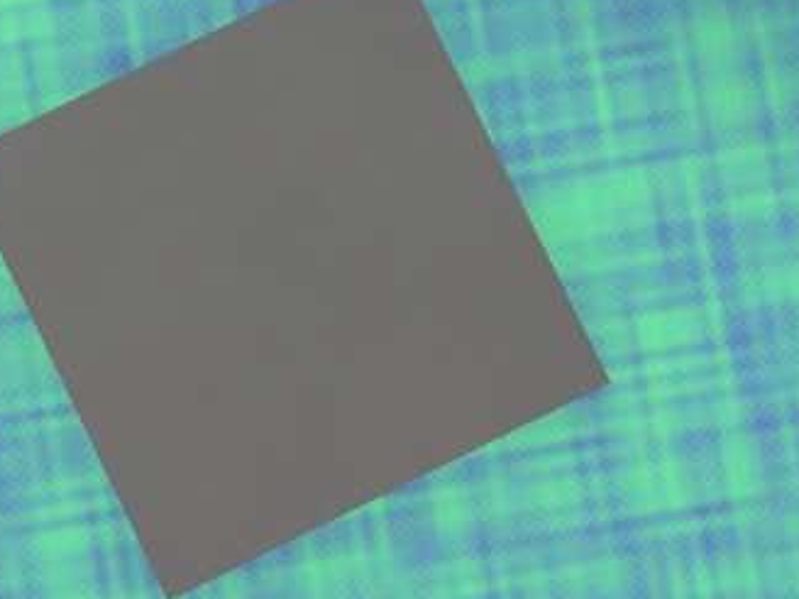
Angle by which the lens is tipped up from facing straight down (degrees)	3
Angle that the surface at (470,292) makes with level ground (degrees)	0
